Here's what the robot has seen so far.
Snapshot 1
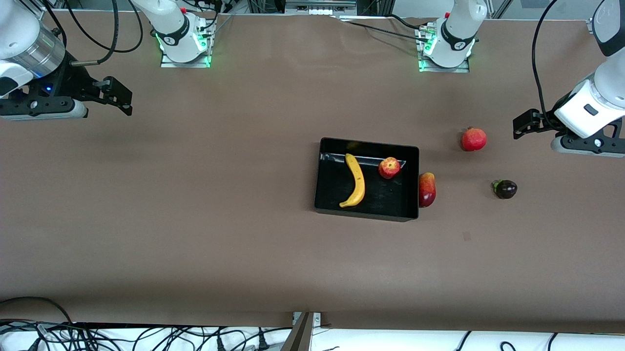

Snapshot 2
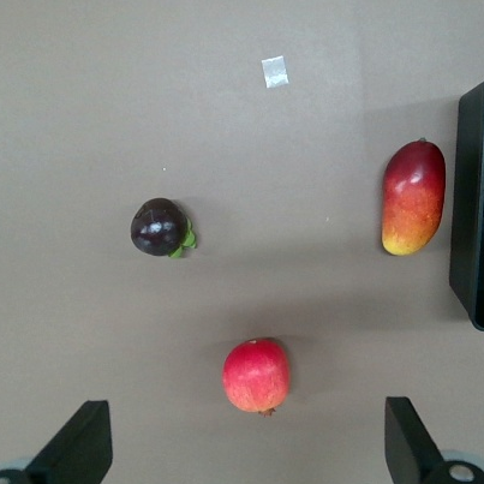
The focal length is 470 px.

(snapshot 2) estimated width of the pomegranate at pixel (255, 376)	7.5 centimetres
